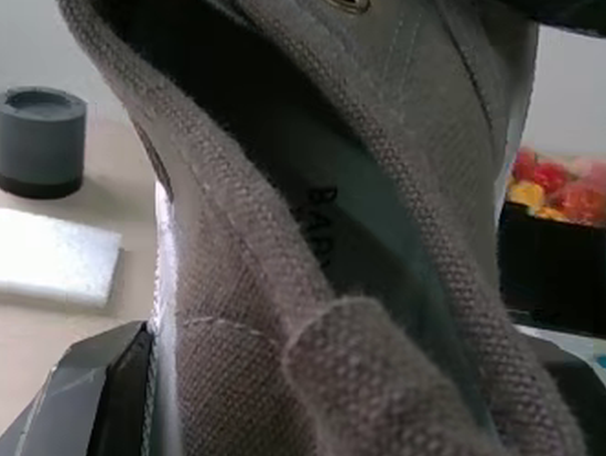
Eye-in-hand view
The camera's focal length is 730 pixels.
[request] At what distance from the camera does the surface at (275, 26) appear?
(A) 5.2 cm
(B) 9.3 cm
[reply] B
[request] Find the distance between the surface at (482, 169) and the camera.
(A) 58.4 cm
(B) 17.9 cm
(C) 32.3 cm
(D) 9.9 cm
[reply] D
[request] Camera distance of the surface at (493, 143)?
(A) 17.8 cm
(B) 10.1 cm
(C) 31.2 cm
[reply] B
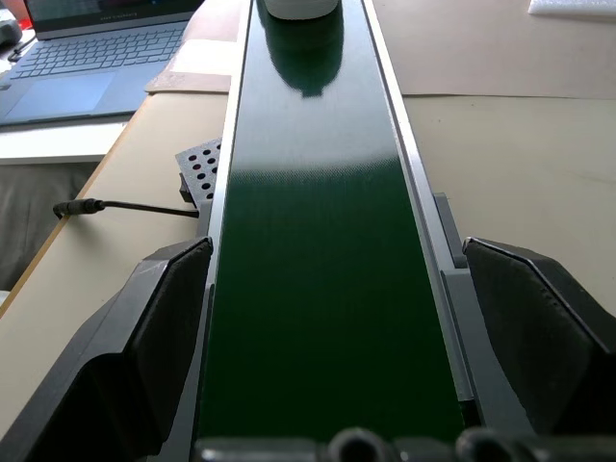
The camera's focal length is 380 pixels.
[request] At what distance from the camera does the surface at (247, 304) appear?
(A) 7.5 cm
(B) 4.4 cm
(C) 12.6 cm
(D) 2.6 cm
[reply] C
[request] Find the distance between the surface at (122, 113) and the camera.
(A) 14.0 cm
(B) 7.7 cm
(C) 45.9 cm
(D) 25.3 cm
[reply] C
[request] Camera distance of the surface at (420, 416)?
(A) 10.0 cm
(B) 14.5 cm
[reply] A
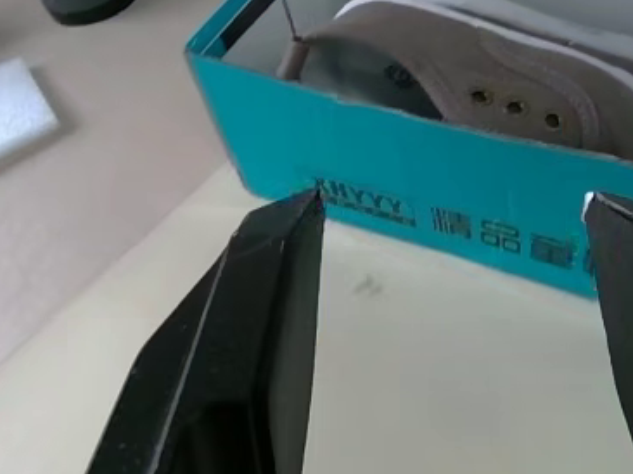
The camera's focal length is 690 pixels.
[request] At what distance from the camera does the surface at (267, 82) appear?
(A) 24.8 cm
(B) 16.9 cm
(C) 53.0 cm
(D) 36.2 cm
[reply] A
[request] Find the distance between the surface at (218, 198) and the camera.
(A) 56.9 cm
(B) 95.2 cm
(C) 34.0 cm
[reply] C
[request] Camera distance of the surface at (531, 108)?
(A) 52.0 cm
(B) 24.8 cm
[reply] B
